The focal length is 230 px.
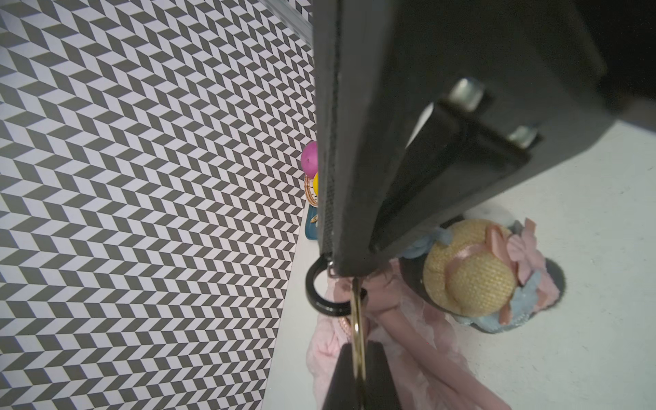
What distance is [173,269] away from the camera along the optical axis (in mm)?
480

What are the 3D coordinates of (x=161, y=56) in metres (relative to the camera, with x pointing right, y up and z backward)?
(-0.345, 0.284, -0.444)

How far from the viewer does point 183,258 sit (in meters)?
0.492

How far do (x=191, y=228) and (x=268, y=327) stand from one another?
0.309 meters

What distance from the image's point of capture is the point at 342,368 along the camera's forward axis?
0.071 meters

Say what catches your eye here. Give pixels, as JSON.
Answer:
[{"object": "black ring", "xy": [318, 287]}, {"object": "decoration", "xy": [472, 274]}]

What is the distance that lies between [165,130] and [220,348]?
47.0 centimetres

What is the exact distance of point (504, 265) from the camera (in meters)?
0.156

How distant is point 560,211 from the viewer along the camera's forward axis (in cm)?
23.0

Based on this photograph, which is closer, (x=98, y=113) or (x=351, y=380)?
(x=351, y=380)

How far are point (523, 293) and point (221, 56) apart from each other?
648 mm

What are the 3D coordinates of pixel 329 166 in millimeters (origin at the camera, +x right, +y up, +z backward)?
(-3, 13, -69)

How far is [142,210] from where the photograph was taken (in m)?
0.443

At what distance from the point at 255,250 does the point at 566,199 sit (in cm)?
57.8

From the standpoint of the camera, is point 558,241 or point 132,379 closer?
point 558,241

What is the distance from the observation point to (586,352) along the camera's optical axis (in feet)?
0.649

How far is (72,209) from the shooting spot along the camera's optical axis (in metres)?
0.382
